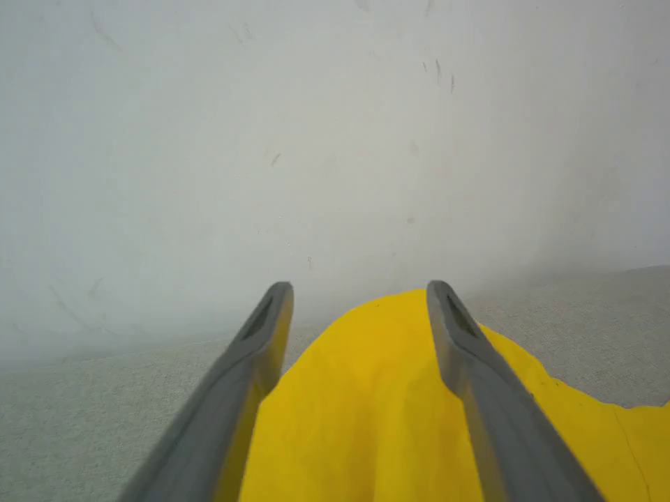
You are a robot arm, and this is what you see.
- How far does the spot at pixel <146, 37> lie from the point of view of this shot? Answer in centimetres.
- ~27.3 centimetres
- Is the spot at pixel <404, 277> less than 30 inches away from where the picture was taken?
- Yes
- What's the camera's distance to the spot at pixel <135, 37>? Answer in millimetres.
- ~272 millimetres
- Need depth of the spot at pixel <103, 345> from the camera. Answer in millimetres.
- ~434 millimetres
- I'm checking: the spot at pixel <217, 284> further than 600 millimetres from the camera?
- No
